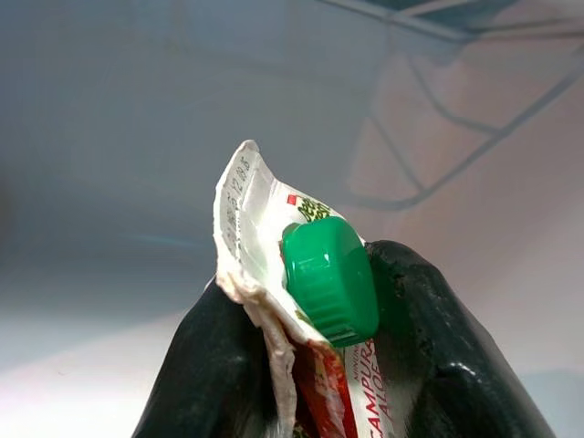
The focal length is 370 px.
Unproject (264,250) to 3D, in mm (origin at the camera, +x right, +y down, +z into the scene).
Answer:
(-6, 8, 78)

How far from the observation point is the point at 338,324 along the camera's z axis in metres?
0.071

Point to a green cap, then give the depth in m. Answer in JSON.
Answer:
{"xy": [329, 278], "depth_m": 0.072}

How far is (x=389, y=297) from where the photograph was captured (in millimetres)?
73

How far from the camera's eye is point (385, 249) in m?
0.081

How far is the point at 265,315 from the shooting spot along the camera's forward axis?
6.3cm

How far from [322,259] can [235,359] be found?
0.085 feet

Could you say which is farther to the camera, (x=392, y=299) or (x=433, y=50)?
(x=433, y=50)

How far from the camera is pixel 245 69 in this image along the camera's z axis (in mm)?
222

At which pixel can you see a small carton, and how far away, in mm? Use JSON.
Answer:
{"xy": [310, 301], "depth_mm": 72}

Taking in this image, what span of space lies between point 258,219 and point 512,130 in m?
0.184

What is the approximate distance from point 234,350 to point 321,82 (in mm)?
204

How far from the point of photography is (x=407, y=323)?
66mm

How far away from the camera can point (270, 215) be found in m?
0.089

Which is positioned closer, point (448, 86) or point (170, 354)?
point (170, 354)

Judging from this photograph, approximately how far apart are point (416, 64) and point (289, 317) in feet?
0.717

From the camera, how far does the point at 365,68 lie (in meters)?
0.233

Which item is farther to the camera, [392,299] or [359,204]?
[359,204]

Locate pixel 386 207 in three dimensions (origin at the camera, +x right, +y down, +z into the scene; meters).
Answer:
(0.067, -0.005, 0.261)
